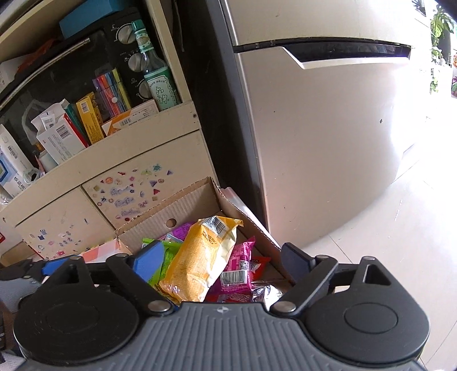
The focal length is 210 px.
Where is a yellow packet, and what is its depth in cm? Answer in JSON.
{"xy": [200, 260], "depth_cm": 21.8}
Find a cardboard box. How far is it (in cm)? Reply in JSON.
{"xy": [88, 108], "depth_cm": 30.9}
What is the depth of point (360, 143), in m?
0.409
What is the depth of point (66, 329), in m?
0.037
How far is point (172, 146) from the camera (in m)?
0.387
